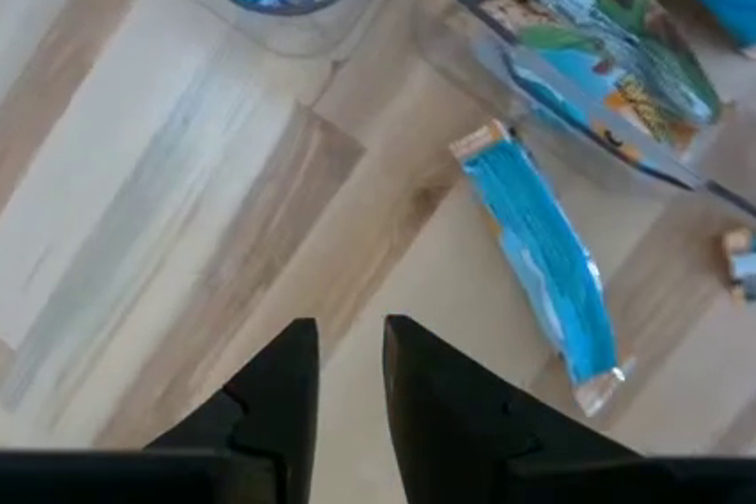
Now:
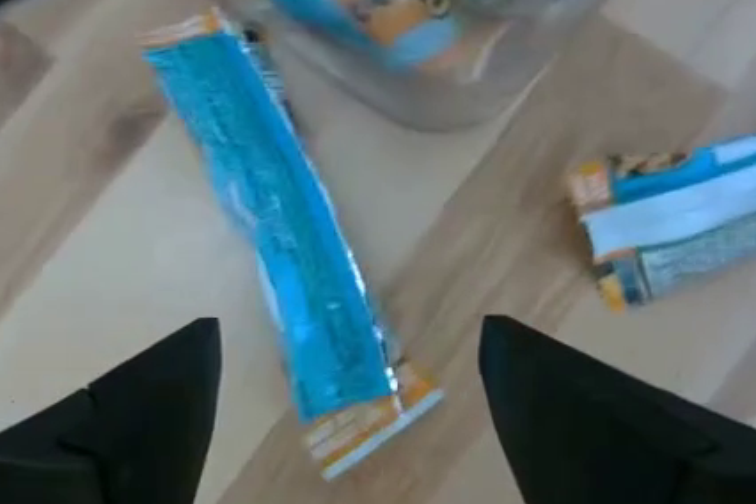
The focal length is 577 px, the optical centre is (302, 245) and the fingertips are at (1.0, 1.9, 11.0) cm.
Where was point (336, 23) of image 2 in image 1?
[586, 136]
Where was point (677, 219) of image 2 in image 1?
out of view
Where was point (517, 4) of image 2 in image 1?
[712, 126]
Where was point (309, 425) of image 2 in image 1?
[578, 386]
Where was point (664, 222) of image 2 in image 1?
out of view
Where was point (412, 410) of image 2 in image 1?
[623, 371]
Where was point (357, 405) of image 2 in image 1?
[601, 374]
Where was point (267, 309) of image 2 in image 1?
[550, 327]
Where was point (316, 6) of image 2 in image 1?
[572, 121]
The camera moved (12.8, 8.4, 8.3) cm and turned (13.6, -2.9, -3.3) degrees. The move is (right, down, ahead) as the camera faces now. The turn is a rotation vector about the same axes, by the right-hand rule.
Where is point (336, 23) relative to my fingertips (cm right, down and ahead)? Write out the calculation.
In image 1: (586, 136)
Lens distortion: small
Corrected for the turn = (586, 136) rotated by (-13.6, 2.9, 3.3) degrees = (621, 291)
Shift in x = 621 - 336 = 285 px
Pixels from centre = 621 - 302 = 319 px
Depth = (focal length * move right - pixels from centre * move ahead) / shift = (577 * 12.8 - 319 * 8.3) / 285 = (7385.6 - 2647.7) / 285 = 4737.9 / 285 = 16.6 cm
Right of the camera = (x - centre x) * depth / focal length = (336 - 302) * 16.6 / 577 = 1.0 cm
Down from the camera = (y - centre y) * depth / focal length = (23 - 245) * 16.6 / 577 = -6.4 cm
From the fingertips = (right, down, depth) - fingertips = (1.0, -6.4, 16.6) - (1.0, 1.9, 11.0) = (0.0, -8.3, 5.6) cm
Between the fingers? no
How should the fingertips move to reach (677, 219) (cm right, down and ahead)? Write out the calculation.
In image 1: out of view, so can't triangulate
Depth by eye: about 14.8 cm
Right of the camera = (x - centre x) * depth / focal length = (677 - 302) * 14.8 / 577 = 9.6 cm
Down from the camera = (y - centre y) * depth / focal length = (219 - 245) * 14.8 / 577 = -0.7 cm
From the fingertips = (right, down, depth) - fingertips = (9.6, -0.7, 14.8) - (1.0, 1.9, 11.0) = (8.6, -2.6, 3.8) cm
Between the fingers? no
